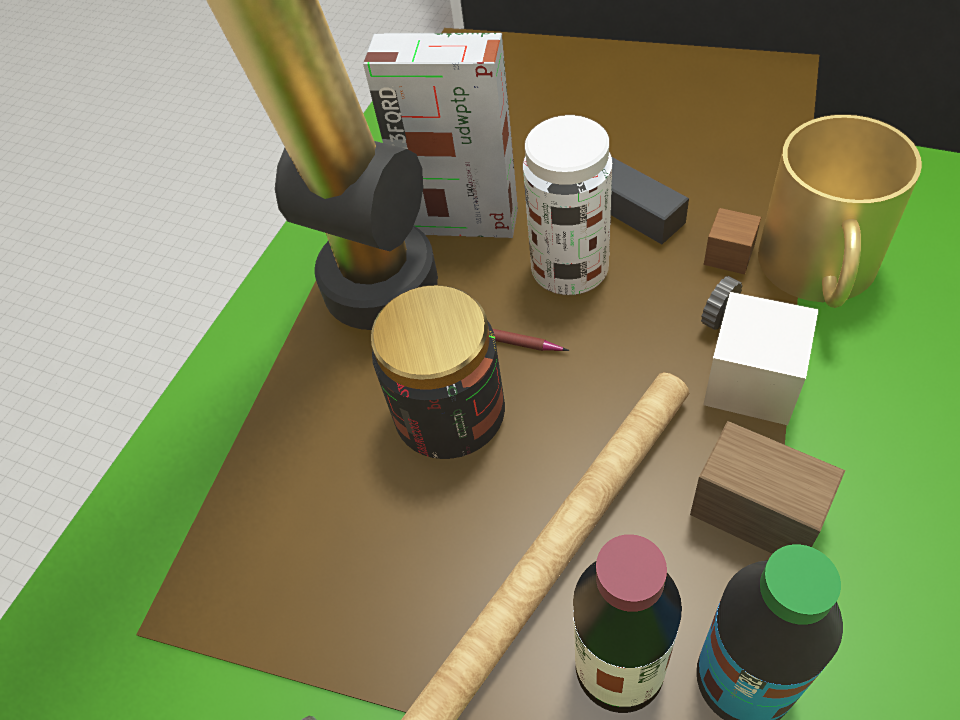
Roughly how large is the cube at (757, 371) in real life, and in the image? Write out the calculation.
Actual span ≈ 7.8 cm
Edges: (748, 415), (774, 301)
Apparent span = √((774 - 748)² + (415 - 301)²) = 117 px
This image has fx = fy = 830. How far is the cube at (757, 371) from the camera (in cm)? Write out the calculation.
Distance = focal length · actual span / apparent span = 830 · 7.8 / 117 = 55.3 cm
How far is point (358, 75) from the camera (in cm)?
222.8
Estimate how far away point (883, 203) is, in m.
0.53
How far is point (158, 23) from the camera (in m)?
2.48
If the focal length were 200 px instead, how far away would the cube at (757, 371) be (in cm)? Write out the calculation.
Distance = focal length · actual span / apparent span = 200 · 7.8 / 117 = 13.3 cm
